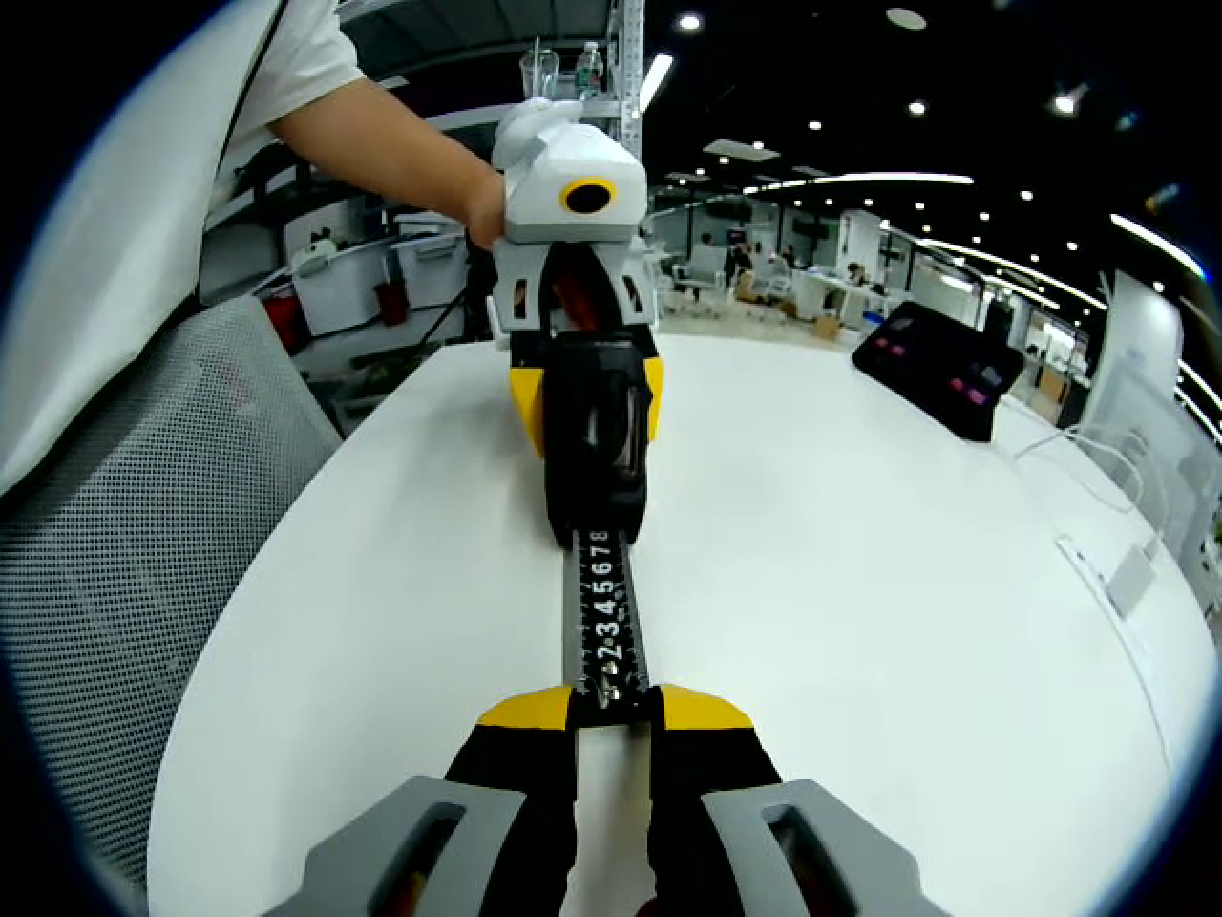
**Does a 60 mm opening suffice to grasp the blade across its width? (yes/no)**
yes

